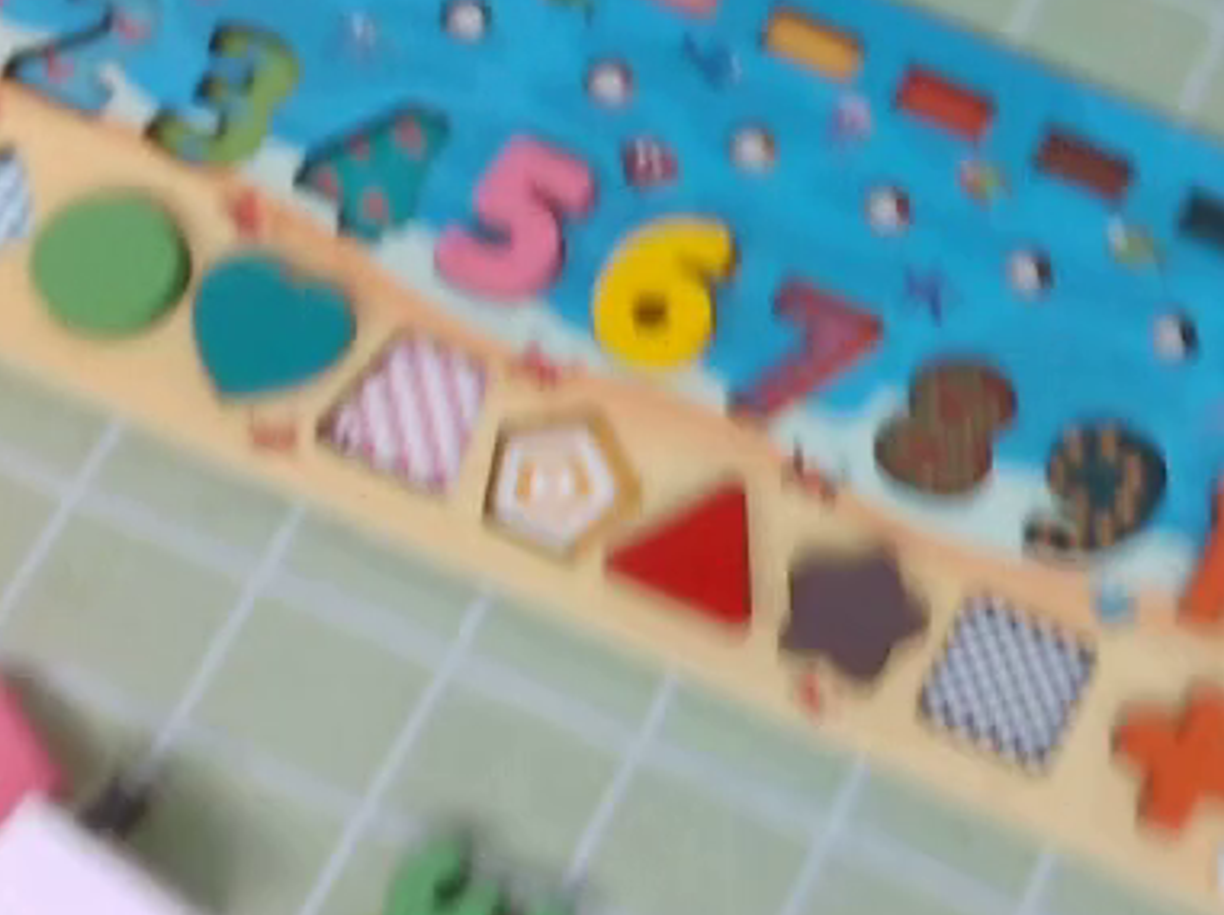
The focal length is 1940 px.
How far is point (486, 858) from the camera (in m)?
0.453
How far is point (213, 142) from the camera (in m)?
0.495
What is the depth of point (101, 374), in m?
0.477
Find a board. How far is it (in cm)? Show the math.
Position in the image: (1154, 502)
Edge pixels: (611, 632), (894, 2)
Size in the image = √((894 - 611)² + (632 - 2)²) = 691 px
Physical size ≈ 18.8 cm
Depth = focal length × physical size / size in the image = 1940 × 18.8 / 691 = 52.8 cm
